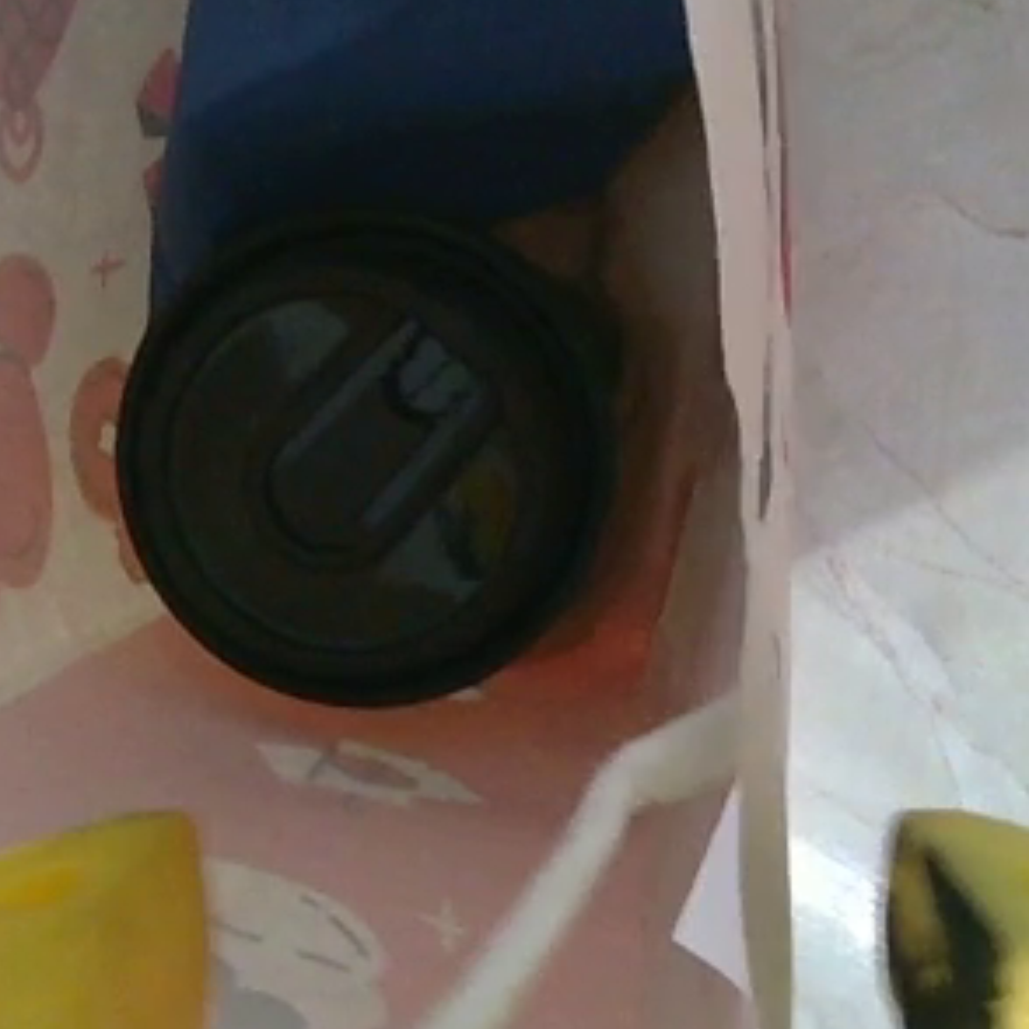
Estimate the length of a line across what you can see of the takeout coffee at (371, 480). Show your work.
Real size ~ 8.5 cm
Endpoints: (371, 218), (371, 705)
Apparent size = 705 - 218 = 487 px
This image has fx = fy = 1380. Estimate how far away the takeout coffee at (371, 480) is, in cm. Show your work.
Distance = focal length * real size / apparent size = 1380 * 8.5 / 487 = 24.1 cm
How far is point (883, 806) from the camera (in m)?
0.34
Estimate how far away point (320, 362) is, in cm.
23.4
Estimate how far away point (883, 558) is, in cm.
33.8
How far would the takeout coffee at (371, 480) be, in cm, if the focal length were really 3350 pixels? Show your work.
Distance = focal length * real size / apparent size = 3350 * 8.5 / 487 = 58.5 cm
